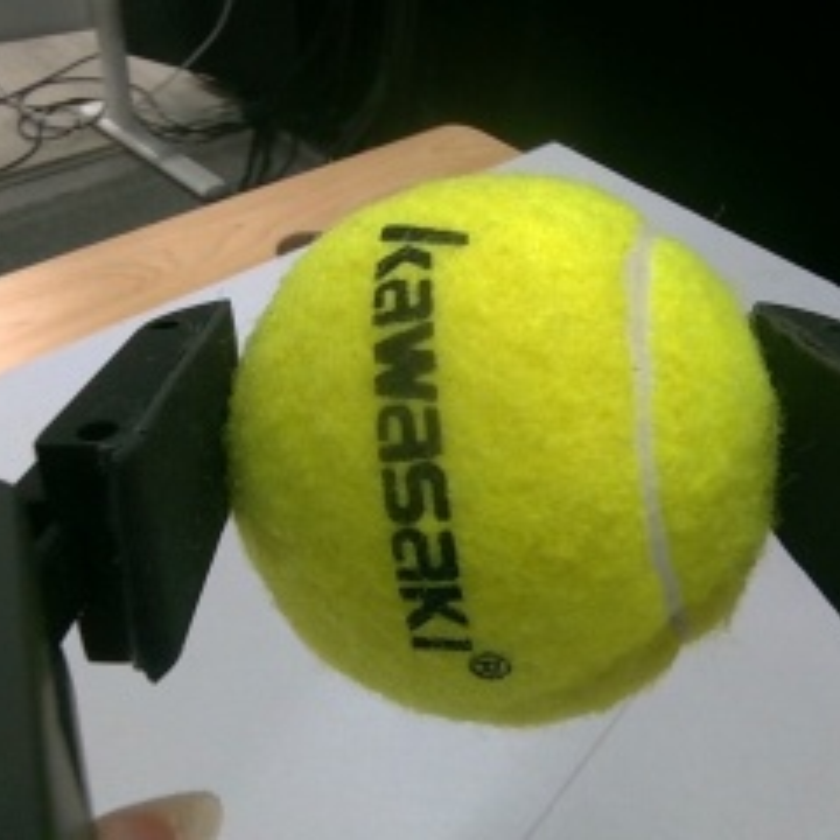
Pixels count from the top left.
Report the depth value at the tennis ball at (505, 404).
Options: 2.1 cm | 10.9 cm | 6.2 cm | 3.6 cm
6.2 cm
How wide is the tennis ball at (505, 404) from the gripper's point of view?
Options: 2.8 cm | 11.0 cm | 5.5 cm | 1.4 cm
5.5 cm
